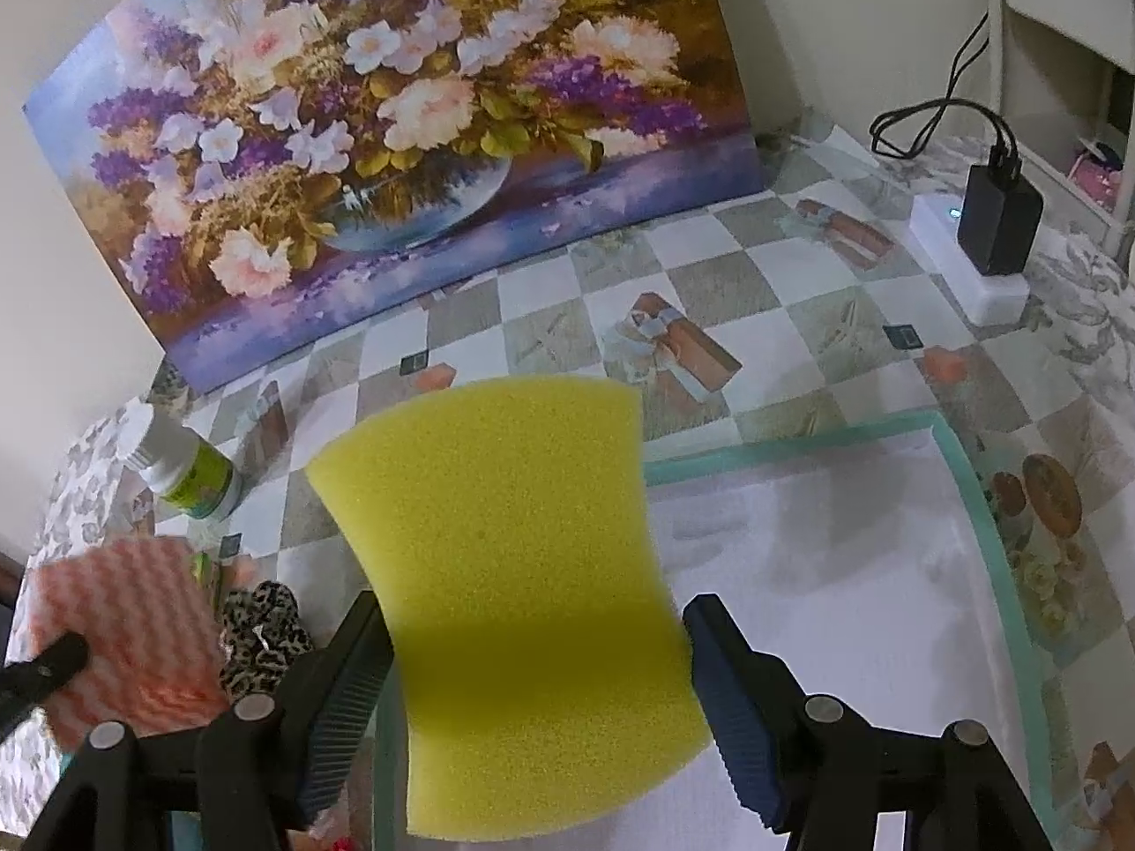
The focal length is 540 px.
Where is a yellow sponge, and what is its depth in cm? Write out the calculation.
Pixel: (513, 594)
Endpoints: (392, 641), (658, 564)
Apparent size = sqrt((658 - 392)^2 + (641 - 564)^2) = 277 px
Actual size: about 5.6 cm
Depth = focal length * actual size / apparent size = 540 * 5.6 / 277 = 10.9 cm
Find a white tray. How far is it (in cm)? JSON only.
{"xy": [989, 533], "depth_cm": 18.0}
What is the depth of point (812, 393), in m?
0.279
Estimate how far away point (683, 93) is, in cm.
34.0
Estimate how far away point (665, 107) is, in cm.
34.9
